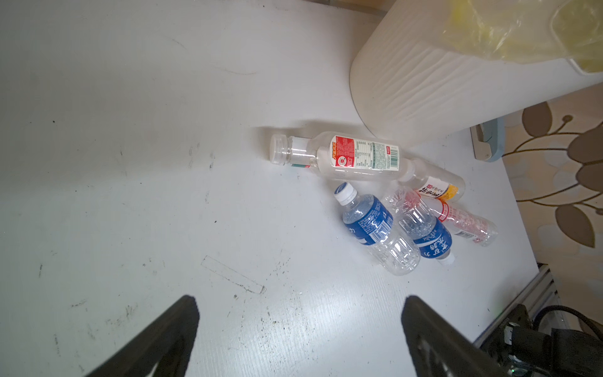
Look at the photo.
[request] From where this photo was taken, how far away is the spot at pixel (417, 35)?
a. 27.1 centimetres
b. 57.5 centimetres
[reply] a
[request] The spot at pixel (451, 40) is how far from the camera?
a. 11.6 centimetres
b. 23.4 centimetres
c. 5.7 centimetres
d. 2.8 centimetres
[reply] b
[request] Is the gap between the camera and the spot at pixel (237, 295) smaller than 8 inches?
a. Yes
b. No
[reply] b
